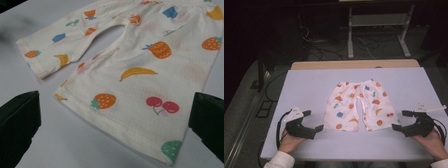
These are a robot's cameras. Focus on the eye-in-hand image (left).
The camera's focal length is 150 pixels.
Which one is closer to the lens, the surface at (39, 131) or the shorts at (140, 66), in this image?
the surface at (39, 131)
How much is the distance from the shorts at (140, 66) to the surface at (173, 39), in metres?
0.071 metres
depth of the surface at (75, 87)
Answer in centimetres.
20.1 centimetres
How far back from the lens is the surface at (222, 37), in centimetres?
21.6 centimetres
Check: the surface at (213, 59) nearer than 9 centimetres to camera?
no
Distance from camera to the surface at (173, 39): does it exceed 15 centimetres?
yes
